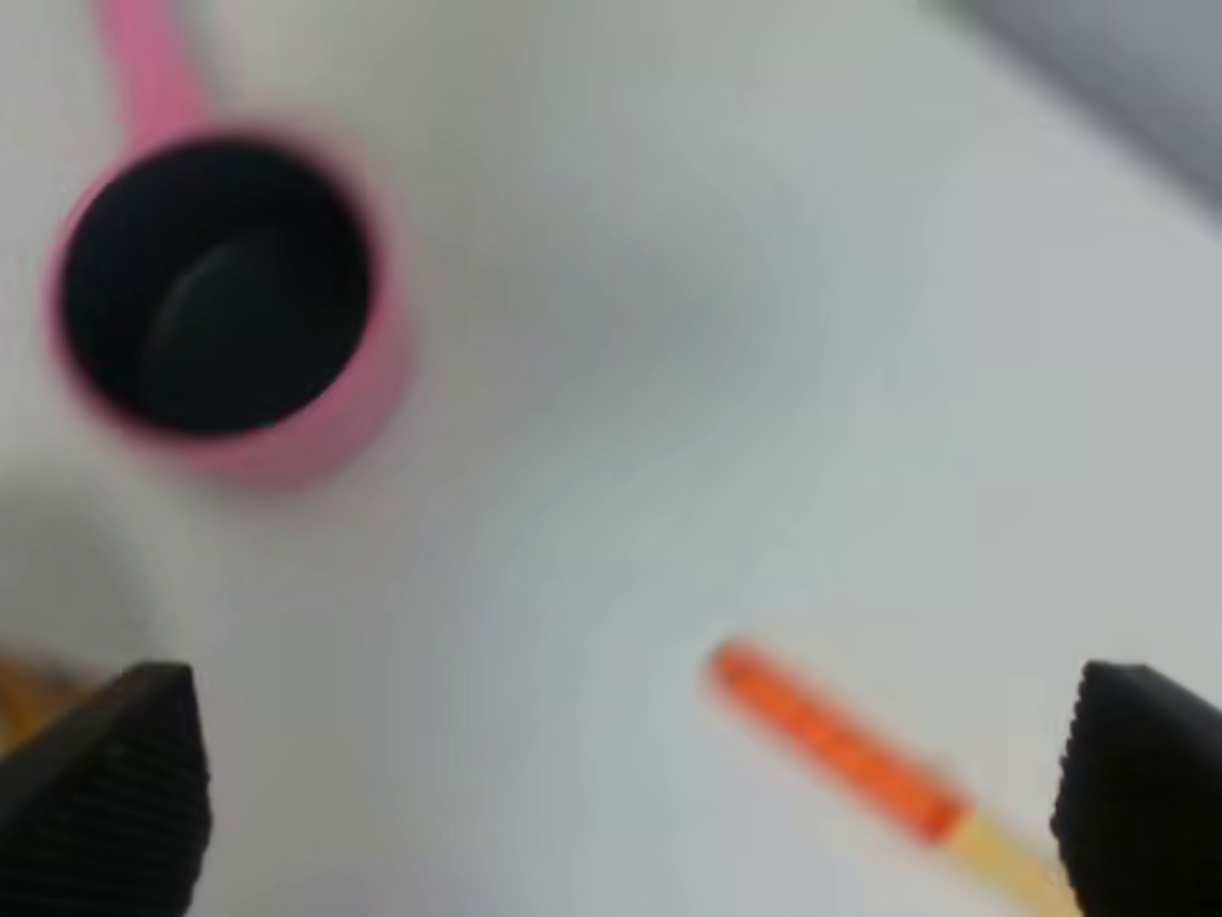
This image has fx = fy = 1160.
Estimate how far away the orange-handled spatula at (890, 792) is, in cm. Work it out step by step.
Physical size ≈ 1.8 cm
Edges: (877, 811), (914, 758)
Apparent size = √((914 − 877)² + (811 − 758)²) = 65 px
Distance from the camera = focal length × physical size / apparent size = 1160 × 1.8 / 65 = 32.1 cm
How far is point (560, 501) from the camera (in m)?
0.338
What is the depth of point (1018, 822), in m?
0.318
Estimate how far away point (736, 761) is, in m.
0.320
